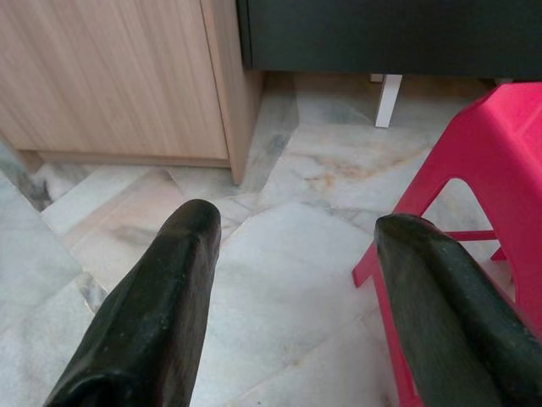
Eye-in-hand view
dist the spot at pixel x=255, y=53 to the floor near x=279, y=280?
Answer:
About 49.6 centimeters.
What's the z-distance of the floor near x=279, y=280 from the camera?
Answer:
About 69.7 centimeters.
If you stretched a string from the spot at pixel x=338, y=116 straight to the spot at pixel x=96, y=112, how long would it be?
Answer:
About 65.0 centimeters.
Which one is less deep in the scene, the spot at pixel x=338, y=116 or the spot at pixel x=267, y=298?
Answer:
The spot at pixel x=267, y=298.
how far the spot at pixel x=114, y=38 from the spot at pixel x=267, y=298
Answer:
About 55.1 centimeters.
Estimate, in the real 3D scene, the distance from the spot at pixel x=487, y=203 to the spot at pixel x=350, y=319.
Answer:
About 40.4 centimeters.
